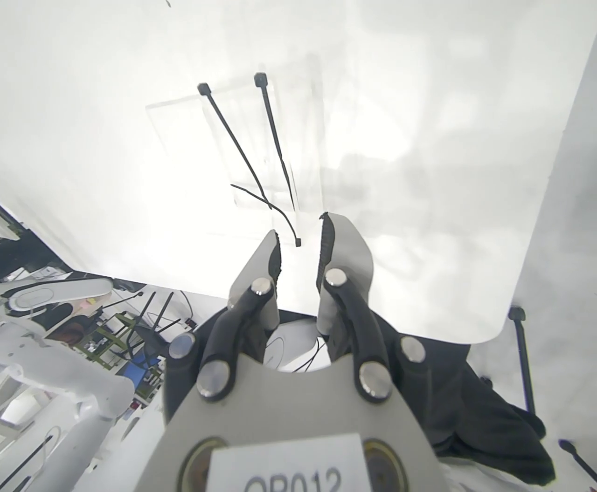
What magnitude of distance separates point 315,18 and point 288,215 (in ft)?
0.40

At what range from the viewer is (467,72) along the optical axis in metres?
0.09

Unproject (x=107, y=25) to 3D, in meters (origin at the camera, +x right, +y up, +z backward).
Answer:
(-0.140, 0.153, -0.148)

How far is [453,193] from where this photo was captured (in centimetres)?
12.4

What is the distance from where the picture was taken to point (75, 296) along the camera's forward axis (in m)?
1.48

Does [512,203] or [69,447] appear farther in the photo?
[69,447]

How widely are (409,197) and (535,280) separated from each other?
3.678ft

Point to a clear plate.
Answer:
(187, 140)

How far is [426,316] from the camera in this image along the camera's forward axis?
186 millimetres

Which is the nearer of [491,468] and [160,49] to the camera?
[160,49]

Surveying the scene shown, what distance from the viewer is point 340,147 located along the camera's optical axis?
0.439 ft

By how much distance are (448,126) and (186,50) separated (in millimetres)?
167

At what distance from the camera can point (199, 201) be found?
0.22 metres

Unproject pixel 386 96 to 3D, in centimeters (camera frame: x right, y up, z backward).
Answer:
(4.5, 7.4, -11.0)

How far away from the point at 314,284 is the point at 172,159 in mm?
188

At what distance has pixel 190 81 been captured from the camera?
0.484ft

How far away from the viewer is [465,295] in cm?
16.0

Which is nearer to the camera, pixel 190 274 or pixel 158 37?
pixel 158 37
